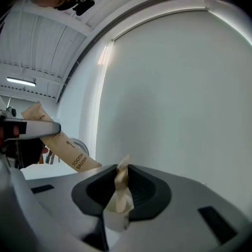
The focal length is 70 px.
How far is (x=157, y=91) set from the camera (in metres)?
0.37

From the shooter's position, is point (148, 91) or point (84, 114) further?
point (84, 114)

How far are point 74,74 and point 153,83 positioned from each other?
2123 mm

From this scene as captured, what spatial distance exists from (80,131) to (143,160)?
1.507ft

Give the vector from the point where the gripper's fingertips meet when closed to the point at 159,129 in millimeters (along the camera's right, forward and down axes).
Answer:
(172, 235, -39)

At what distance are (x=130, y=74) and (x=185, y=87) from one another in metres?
0.37

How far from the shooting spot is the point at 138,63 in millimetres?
458

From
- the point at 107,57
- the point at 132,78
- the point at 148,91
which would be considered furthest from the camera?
the point at 107,57

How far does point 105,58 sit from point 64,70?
1.95m

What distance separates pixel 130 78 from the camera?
474 mm

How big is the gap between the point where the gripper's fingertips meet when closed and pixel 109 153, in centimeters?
39.7

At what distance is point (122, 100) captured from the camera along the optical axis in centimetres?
47.7

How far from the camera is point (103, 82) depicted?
63.4 centimetres

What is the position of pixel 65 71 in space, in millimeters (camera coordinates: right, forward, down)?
(-1639, 1410, -1525)

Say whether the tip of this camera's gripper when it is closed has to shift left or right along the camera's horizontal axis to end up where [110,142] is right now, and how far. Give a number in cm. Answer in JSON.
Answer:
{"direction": "left", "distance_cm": 8.8}

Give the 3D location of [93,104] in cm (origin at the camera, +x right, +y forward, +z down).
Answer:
(-26.8, 57.5, -18.0)

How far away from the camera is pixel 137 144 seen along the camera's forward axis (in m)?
0.38

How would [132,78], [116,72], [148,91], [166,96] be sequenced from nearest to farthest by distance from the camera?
[166,96]
[148,91]
[132,78]
[116,72]

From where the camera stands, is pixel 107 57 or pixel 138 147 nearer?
pixel 138 147

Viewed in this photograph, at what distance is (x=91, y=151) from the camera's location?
1.770ft

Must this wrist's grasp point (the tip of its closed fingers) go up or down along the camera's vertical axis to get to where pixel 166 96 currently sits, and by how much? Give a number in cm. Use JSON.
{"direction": "up", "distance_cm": 20.2}

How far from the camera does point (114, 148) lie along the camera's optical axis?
1.489 ft

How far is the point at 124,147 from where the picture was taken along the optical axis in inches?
16.49

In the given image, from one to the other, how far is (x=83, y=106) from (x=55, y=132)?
0.49 meters

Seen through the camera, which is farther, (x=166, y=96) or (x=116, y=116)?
(x=116, y=116)

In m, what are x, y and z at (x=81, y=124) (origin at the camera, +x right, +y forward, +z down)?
(-0.331, 0.492, -0.010)

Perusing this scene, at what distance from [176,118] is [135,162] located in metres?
0.30
